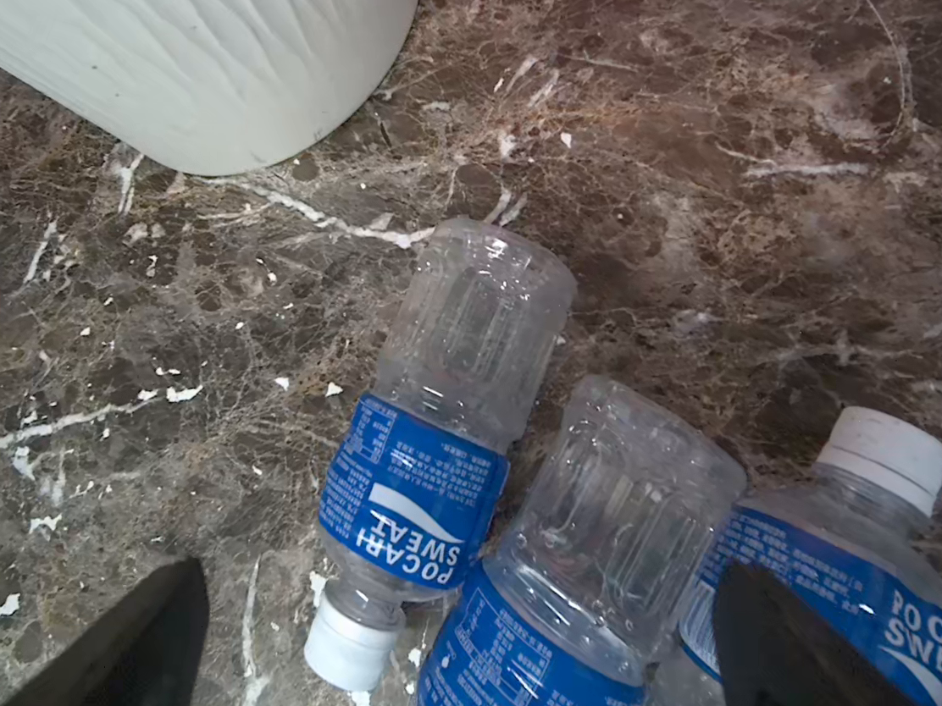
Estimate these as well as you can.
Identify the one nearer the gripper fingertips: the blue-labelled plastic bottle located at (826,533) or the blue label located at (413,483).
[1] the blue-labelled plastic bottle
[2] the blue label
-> 2
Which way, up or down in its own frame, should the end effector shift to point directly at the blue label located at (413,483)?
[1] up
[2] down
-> 2
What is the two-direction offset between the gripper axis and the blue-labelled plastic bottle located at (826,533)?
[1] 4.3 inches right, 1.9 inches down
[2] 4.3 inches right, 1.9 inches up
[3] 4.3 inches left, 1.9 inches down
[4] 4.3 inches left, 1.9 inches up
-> 1
